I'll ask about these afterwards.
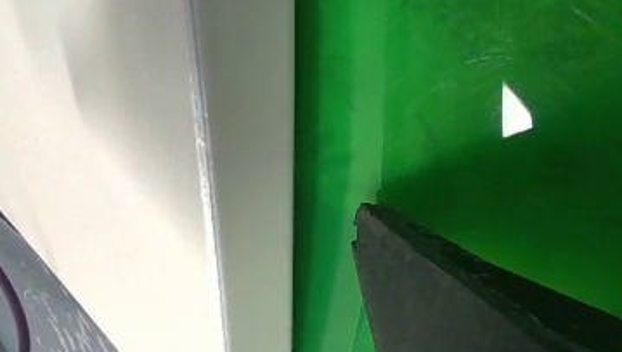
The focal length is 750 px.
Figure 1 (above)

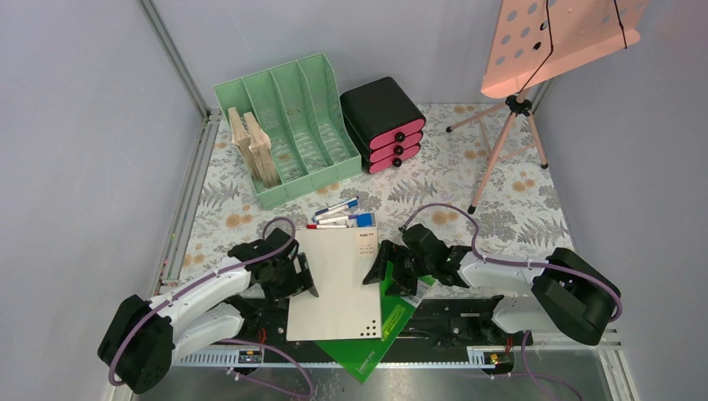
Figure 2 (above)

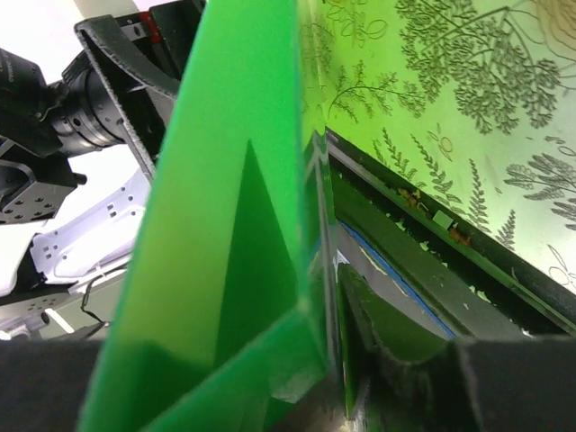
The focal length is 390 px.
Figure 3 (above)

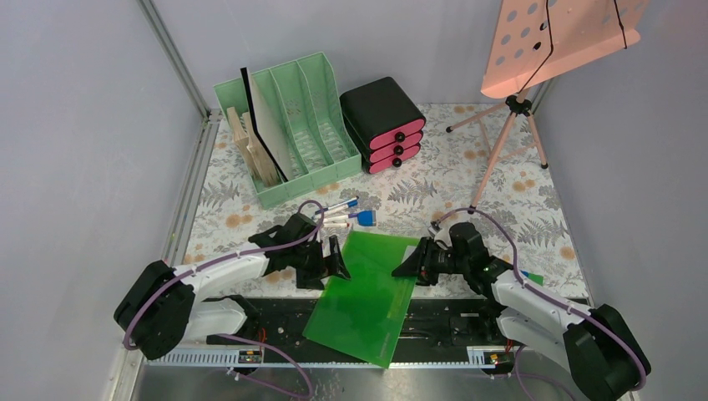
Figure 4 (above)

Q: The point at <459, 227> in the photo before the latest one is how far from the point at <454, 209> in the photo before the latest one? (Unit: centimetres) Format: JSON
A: {"answer_cm": 4.0}
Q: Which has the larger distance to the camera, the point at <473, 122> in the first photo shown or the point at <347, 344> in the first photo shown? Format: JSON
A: {"answer": "point at <347, 344> in the first photo shown"}
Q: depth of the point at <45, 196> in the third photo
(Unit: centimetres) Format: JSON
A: {"answer_cm": 33.7}
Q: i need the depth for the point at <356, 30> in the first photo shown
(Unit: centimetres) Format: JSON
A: {"answer_cm": 12.9}
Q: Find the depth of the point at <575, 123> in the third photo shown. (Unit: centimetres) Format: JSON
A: {"answer_cm": 11.2}
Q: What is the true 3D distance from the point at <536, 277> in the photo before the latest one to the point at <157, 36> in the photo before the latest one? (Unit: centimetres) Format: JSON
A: {"answer_cm": 27.8}
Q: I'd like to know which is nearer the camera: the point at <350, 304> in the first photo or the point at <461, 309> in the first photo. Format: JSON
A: {"answer": "point at <461, 309> in the first photo"}
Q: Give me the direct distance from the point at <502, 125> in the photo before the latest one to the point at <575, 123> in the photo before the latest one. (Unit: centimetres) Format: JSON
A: {"answer_cm": 3.0}
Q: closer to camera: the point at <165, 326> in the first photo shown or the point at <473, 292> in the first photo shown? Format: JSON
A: {"answer": "point at <473, 292> in the first photo shown"}
